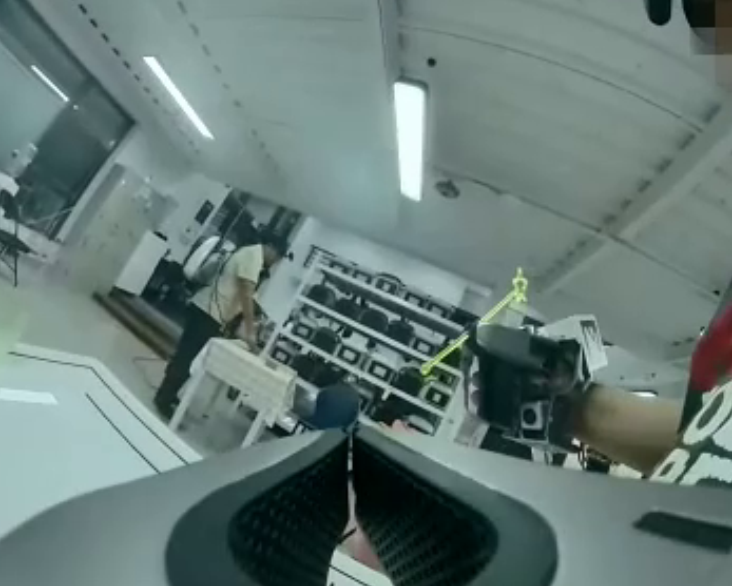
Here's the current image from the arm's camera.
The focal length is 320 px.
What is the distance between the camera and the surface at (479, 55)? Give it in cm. about 160.2 cm
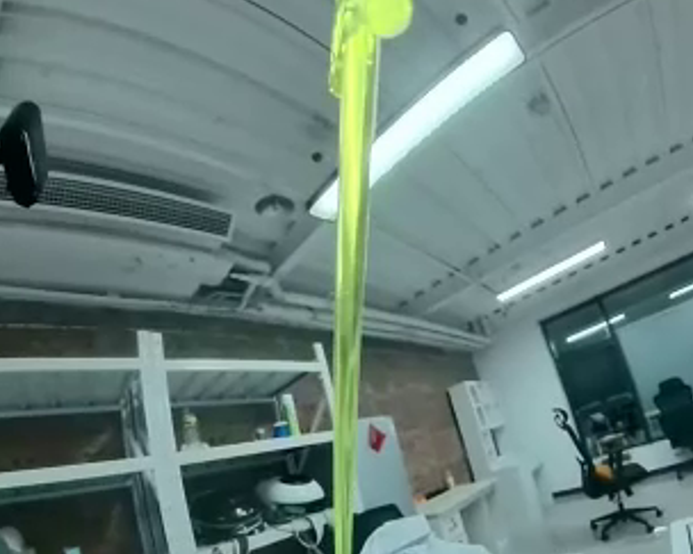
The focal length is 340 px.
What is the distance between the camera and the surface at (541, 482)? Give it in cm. about 396.4 cm
